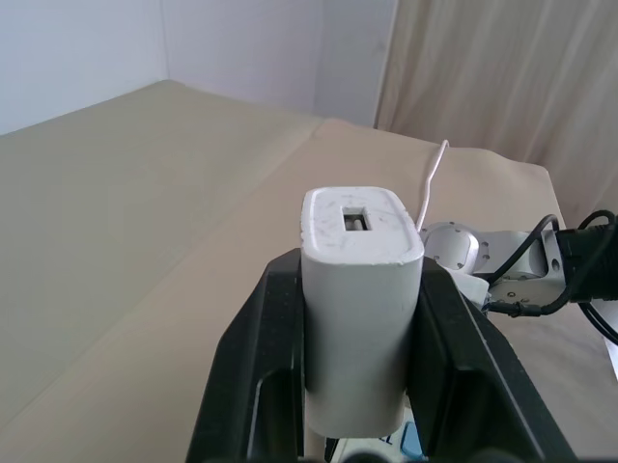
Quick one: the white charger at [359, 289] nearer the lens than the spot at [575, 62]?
Yep
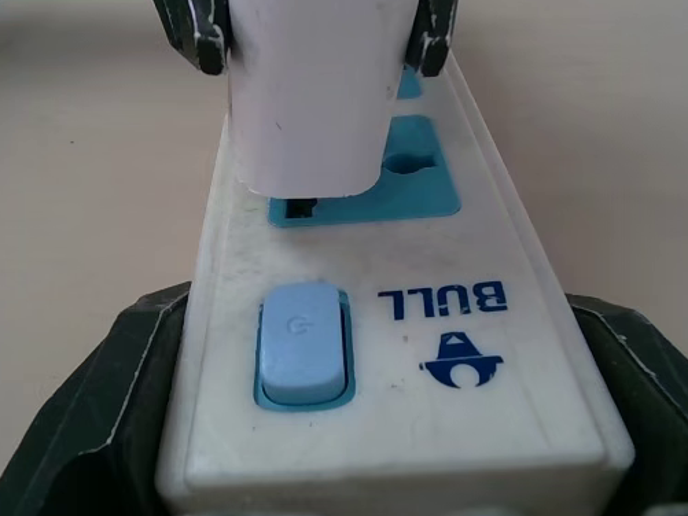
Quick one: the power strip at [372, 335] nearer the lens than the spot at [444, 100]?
Yep
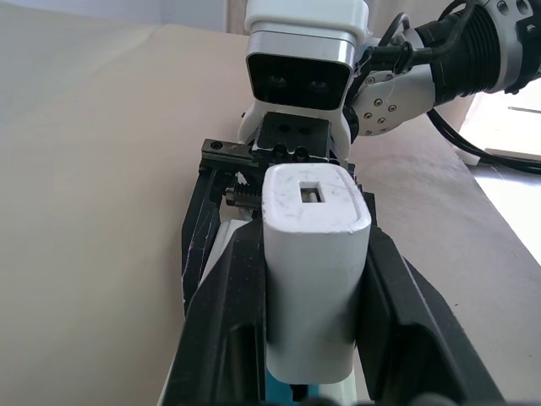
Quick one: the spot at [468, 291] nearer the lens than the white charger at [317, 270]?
Nope
